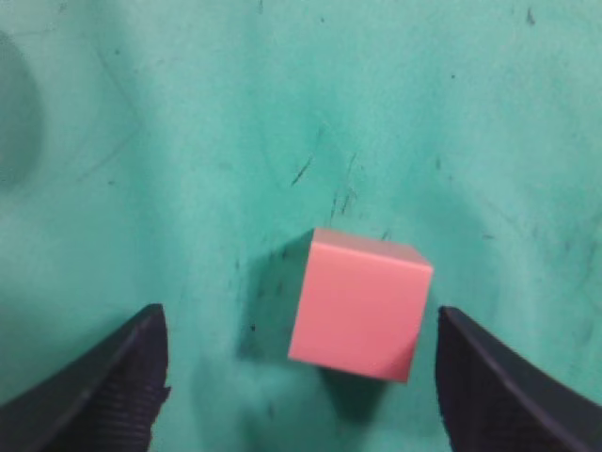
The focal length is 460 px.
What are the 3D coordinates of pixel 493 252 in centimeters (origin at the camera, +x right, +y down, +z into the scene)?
(6.1, 1.4, 14.9)

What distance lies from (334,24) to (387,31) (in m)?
0.017

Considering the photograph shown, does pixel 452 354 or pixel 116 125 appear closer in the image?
pixel 452 354

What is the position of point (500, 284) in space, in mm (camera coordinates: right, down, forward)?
(64, 24, 149)

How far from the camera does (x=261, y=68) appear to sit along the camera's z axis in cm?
15.1

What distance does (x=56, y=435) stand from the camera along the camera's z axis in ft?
0.216

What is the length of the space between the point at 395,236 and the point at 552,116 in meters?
0.062

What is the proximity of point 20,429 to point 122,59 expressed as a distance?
0.395 ft

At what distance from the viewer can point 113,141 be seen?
0.154 meters

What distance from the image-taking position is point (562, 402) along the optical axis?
0.076 metres

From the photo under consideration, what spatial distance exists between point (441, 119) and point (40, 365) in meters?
0.158

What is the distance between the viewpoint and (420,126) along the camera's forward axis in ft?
0.489

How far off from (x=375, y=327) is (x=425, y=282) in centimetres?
1.7

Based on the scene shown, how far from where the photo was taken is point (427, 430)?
0.500ft

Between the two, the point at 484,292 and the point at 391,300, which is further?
the point at 484,292

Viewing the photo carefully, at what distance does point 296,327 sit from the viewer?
0.404 ft

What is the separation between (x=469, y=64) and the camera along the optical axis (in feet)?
0.484

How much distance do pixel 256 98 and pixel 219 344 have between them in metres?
0.083

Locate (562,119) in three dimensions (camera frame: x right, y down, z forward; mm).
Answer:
(82, -28, 146)

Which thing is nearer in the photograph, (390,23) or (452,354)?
(452,354)

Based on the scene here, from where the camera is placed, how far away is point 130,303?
15.7 centimetres
